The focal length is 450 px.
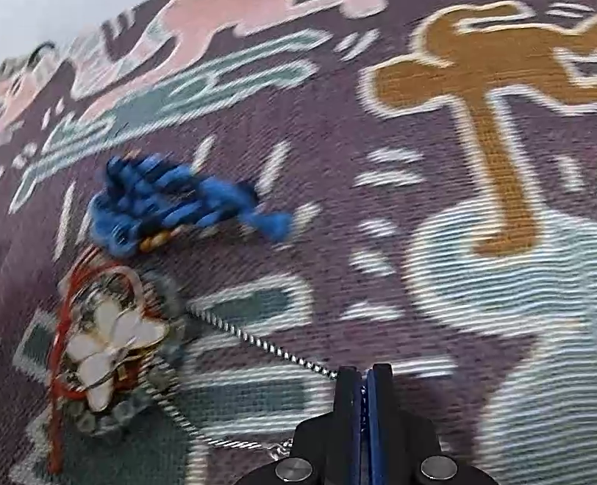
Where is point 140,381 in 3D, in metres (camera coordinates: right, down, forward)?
(-0.057, 0.048, 0.148)

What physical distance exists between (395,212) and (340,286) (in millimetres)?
36

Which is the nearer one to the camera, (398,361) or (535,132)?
(398,361)

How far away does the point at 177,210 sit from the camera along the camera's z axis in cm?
17.1

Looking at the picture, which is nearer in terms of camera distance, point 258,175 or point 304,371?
point 304,371

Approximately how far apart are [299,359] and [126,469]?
0.074m

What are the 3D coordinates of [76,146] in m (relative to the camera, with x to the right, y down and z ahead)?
(-0.156, -0.067, 0.284)

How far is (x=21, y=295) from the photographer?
0.211 metres

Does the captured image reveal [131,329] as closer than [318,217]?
Yes

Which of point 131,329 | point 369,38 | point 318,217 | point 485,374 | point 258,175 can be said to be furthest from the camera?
point 369,38

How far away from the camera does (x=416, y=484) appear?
0.069m

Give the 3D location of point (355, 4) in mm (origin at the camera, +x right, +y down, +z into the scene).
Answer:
(35, -168, 285)

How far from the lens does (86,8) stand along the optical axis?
1472 millimetres

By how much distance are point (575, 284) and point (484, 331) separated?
0.115 feet

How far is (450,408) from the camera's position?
117 millimetres

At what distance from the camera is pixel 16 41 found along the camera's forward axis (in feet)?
5.005

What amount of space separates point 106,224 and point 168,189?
0.134 feet

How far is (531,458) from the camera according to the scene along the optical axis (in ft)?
0.329

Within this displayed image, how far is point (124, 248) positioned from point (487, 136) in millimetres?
160

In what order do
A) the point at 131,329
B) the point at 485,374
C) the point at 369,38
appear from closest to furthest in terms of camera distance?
the point at 485,374 < the point at 131,329 < the point at 369,38

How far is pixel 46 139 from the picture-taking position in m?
0.314

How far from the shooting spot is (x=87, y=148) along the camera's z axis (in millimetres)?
275

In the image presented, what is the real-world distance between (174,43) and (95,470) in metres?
0.308
